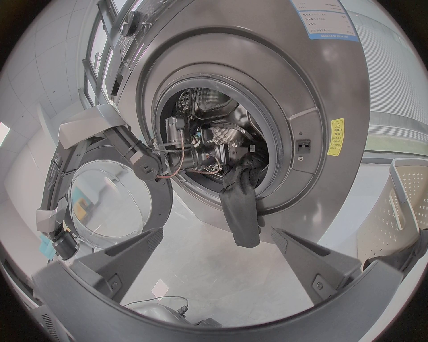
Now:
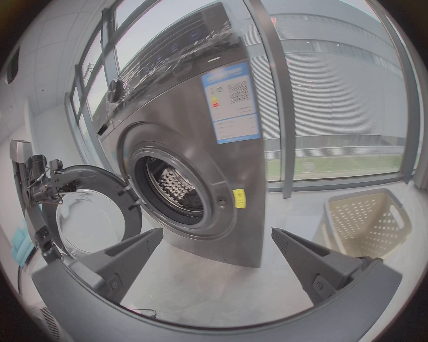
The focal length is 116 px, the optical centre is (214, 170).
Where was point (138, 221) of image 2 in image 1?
[168, 199]
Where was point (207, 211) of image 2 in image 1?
[273, 170]
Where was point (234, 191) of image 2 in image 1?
[332, 123]
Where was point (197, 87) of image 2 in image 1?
out of view
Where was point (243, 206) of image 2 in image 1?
[337, 152]
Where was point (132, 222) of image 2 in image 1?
[160, 198]
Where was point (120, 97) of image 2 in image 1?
[139, 25]
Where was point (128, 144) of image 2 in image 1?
[150, 88]
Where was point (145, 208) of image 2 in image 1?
[176, 181]
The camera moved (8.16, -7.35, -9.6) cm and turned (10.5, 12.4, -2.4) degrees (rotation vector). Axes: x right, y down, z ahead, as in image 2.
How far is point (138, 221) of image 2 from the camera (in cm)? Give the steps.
Same point in image 1: (168, 199)
Lens distortion: too large to triangulate
Depth by eye ~ 42.9 cm
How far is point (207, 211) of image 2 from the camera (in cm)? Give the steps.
Same point in image 1: (273, 170)
Lens distortion: too large to triangulate
Depth by eye ~ 30.6 cm
